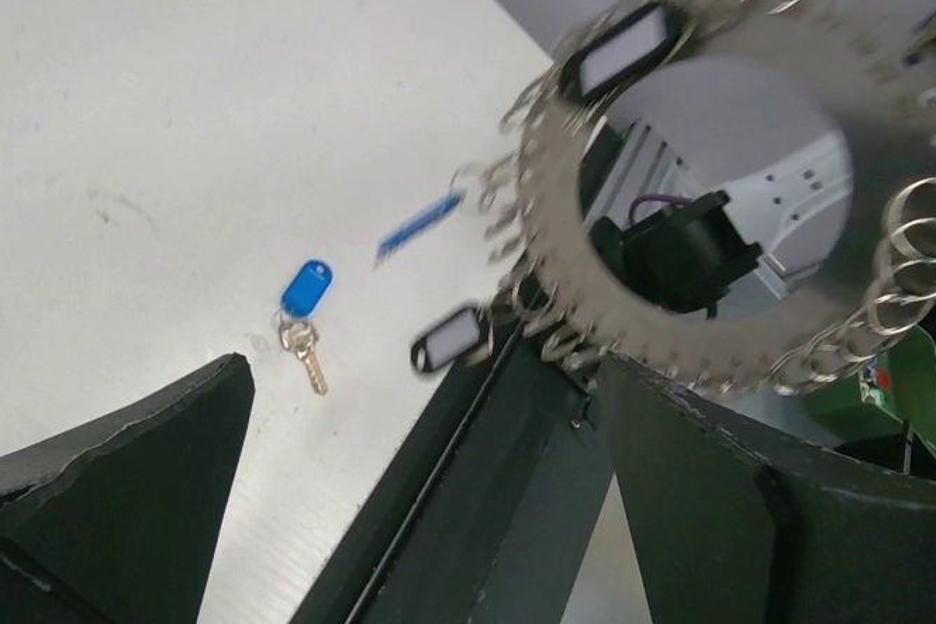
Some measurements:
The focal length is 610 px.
[request] If the blue key at column 313, row 279 and the black-tagged key at column 635, row 45 swapped places, which way would the blue key at column 313, row 279 have to move across the image, left or right?
A: left B: right
[reply] B
[request] Which way in the image would the blue key at column 313, row 279 need to slide to cover the black-tagged key at column 635, row 45, left or right?
A: right B: left
[reply] A
[request] Towing the black-tagged key at column 635, row 45 and the blue key at column 313, row 279 away from the lens together, is the black-tagged key at column 635, row 45 the trailing one?
A: yes B: no
[reply] A
